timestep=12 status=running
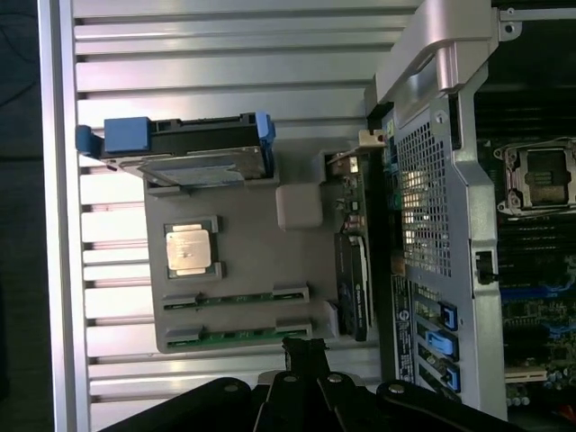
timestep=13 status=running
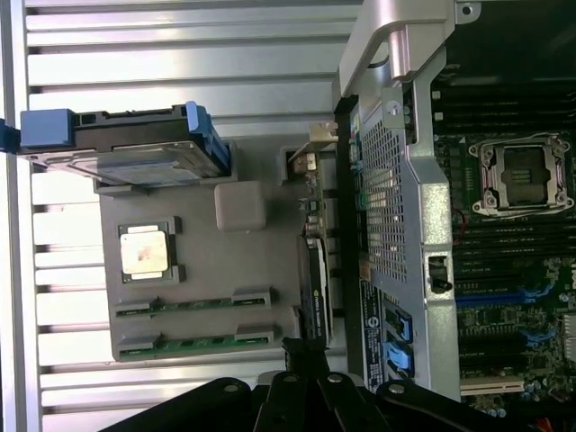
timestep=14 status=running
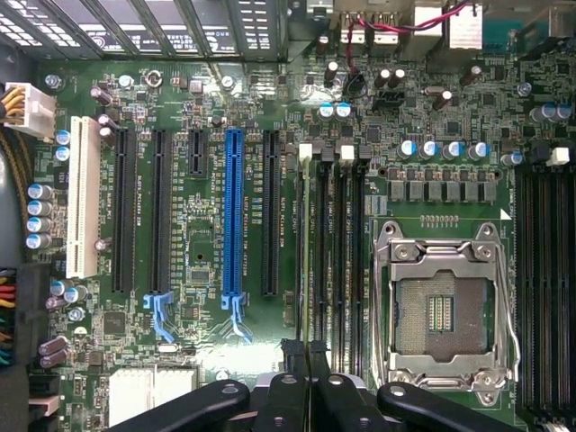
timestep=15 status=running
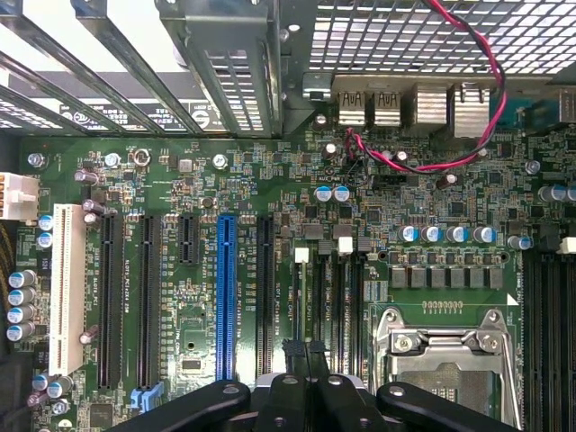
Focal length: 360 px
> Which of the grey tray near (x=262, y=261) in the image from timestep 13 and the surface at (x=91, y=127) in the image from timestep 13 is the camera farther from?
the grey tray near (x=262, y=261) in the image from timestep 13
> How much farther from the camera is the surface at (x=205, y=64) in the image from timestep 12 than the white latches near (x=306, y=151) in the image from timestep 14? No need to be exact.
19cm
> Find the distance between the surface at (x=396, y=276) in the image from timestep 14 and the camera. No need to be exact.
19cm
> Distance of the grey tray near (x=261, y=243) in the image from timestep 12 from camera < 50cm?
yes
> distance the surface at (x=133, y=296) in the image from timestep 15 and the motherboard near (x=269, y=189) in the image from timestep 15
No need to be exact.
9cm
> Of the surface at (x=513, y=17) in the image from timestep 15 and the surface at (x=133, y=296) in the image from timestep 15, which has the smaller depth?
the surface at (x=513, y=17) in the image from timestep 15
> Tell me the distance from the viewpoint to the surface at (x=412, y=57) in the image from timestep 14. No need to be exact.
20cm
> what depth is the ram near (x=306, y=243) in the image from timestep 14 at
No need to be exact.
20cm
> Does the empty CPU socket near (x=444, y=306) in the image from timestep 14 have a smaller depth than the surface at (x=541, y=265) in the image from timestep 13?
yes
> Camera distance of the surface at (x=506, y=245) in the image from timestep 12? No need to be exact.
36cm
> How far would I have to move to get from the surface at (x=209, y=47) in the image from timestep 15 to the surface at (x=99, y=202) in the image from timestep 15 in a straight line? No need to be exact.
13cm
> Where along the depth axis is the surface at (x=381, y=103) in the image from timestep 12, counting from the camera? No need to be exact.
32cm
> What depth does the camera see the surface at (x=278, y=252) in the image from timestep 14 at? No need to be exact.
20cm
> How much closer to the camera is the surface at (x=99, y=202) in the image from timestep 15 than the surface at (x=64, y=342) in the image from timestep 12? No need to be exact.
18cm
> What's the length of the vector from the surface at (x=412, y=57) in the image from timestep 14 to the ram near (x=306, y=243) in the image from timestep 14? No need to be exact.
12cm
